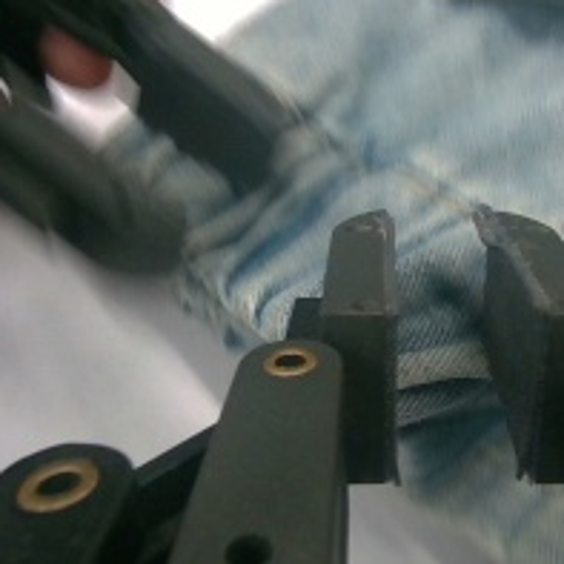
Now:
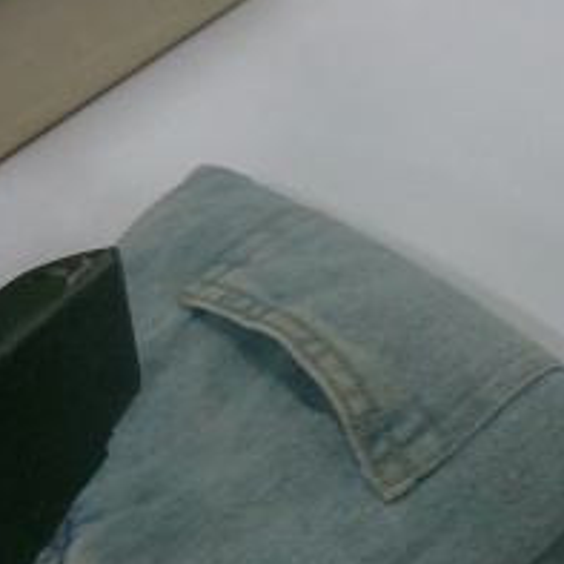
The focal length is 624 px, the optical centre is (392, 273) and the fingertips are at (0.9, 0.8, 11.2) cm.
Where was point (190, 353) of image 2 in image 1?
[454, 36]
